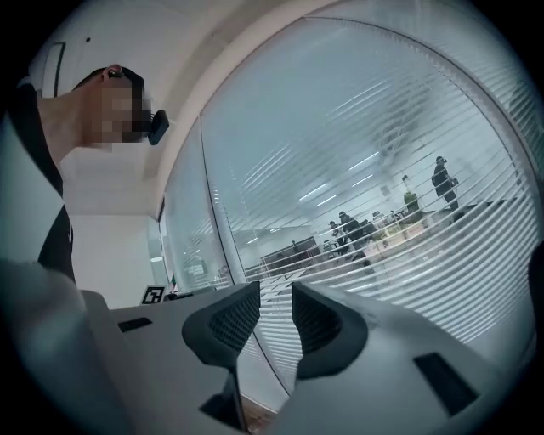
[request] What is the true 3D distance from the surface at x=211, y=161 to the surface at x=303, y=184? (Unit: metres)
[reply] 0.485 meters
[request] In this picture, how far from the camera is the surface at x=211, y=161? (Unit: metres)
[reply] 0.558 meters
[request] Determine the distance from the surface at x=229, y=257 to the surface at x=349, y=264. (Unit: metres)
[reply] 0.391 meters
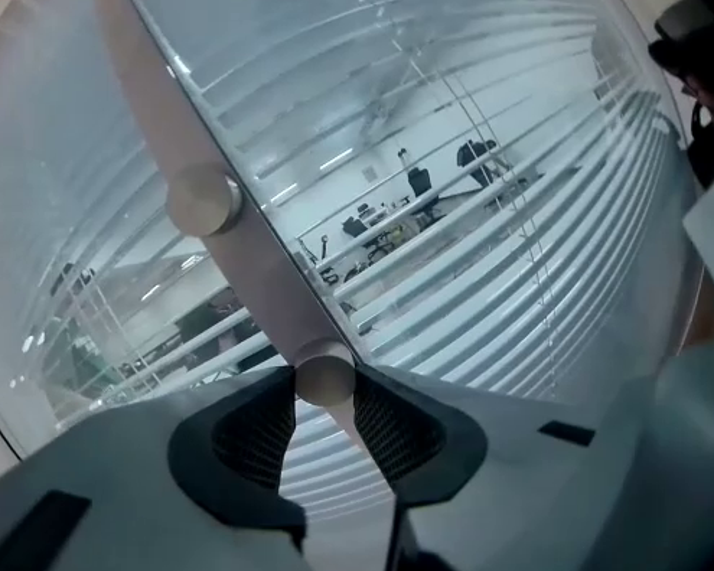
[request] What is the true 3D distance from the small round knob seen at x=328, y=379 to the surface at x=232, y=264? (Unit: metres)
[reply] 0.071 meters
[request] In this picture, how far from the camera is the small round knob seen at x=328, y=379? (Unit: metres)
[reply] 0.097 meters
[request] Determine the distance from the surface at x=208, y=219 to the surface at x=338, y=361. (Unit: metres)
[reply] 0.083 meters
